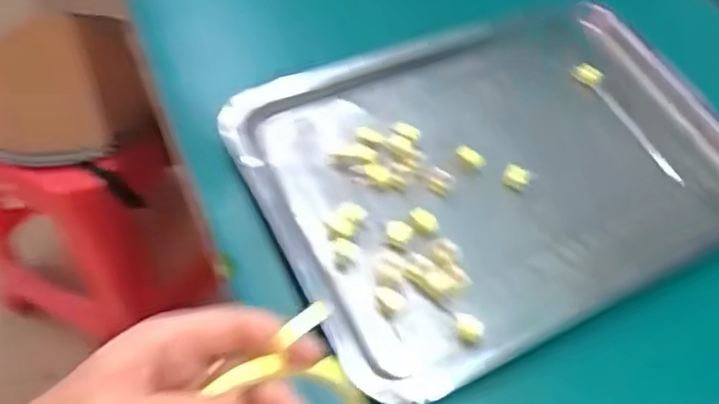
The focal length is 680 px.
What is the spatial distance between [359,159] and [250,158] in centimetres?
8.1

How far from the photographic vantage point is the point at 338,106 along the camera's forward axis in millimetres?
593

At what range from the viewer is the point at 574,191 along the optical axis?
54.4 centimetres

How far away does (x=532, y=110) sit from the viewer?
23.22 inches

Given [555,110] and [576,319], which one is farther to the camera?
[555,110]

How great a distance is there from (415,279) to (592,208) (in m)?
0.165

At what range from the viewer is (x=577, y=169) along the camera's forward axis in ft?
1.841

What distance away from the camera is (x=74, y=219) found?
3.730 feet

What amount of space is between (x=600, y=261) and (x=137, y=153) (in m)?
0.730

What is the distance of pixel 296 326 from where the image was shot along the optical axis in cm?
32.7

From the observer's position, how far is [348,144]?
560 mm

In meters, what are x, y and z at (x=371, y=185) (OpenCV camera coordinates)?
(0.013, -0.013, 0.539)

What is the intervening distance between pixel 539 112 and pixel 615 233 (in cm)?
13.8

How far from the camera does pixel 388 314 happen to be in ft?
1.559

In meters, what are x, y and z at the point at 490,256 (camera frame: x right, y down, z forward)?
(0.102, 0.042, 0.510)

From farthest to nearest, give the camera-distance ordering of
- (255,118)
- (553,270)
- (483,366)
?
1. (255,118)
2. (553,270)
3. (483,366)

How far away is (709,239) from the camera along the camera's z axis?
0.494 meters

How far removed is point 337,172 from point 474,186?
11.0cm

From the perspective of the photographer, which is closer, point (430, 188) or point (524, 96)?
point (430, 188)

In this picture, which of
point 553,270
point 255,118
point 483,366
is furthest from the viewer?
point 255,118

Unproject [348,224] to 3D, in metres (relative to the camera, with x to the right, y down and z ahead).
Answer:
(-0.004, 0.016, 0.499)

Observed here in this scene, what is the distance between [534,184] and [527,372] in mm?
174
